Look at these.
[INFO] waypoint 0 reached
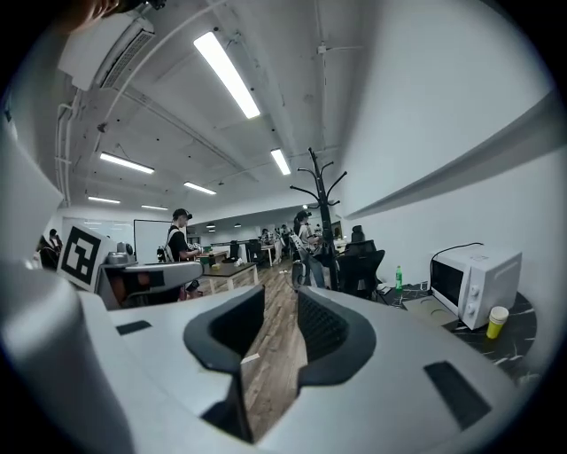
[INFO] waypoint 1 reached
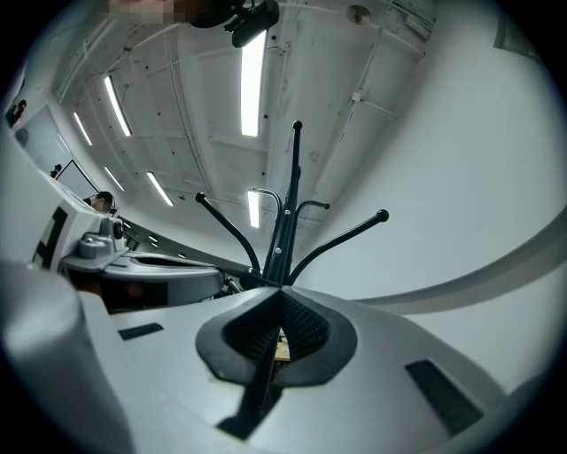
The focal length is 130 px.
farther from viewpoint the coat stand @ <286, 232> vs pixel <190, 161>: Pixel <190, 161>.
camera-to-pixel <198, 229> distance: 3.81 m.
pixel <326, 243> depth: 0.23 m.
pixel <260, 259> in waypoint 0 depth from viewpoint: 4.50 m.
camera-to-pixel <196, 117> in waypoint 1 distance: 1.67 m.
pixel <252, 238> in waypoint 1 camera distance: 4.22 m.
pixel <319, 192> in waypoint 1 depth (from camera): 2.16 m.
